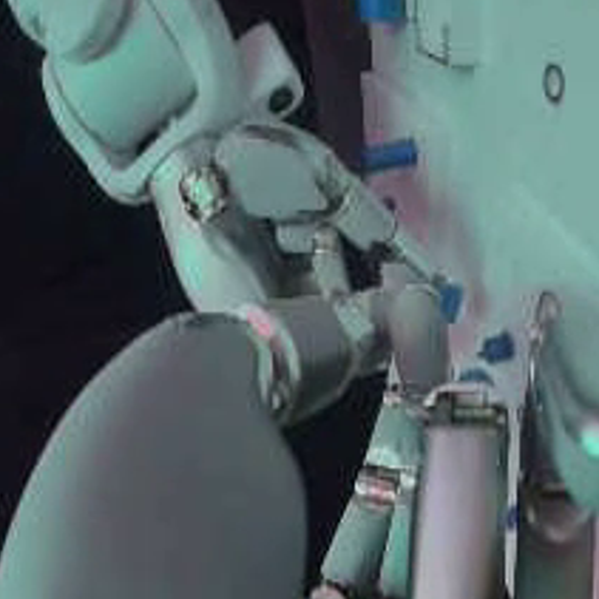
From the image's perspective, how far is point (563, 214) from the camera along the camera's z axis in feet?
0.454

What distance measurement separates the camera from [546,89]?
5.19 inches

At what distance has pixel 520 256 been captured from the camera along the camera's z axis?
0.179 meters

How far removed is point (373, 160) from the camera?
0.860 feet

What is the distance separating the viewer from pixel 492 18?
0.517ft

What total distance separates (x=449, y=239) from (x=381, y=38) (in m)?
0.154

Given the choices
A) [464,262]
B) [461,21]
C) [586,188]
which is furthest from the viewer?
[464,262]

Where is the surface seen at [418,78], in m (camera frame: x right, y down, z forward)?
(0.083, -0.128, 0.255)

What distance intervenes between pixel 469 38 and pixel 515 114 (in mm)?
47

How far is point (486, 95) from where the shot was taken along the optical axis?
18.1 cm

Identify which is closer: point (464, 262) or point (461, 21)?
point (461, 21)

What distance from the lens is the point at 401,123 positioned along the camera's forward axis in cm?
29.5

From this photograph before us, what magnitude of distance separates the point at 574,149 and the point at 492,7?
0.242 ft

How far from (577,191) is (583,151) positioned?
1.4 centimetres

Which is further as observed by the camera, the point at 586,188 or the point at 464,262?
the point at 464,262

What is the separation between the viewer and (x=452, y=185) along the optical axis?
239 mm

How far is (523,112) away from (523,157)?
17 millimetres

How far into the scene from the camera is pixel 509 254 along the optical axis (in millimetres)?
190

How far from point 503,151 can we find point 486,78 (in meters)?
0.033

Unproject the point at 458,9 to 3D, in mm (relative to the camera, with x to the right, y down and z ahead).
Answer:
(80, -121, 171)

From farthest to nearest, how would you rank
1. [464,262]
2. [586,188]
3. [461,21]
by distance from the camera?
[464,262], [461,21], [586,188]

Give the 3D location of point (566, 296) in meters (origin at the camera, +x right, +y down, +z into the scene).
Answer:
(0.116, -0.005, 0.145)
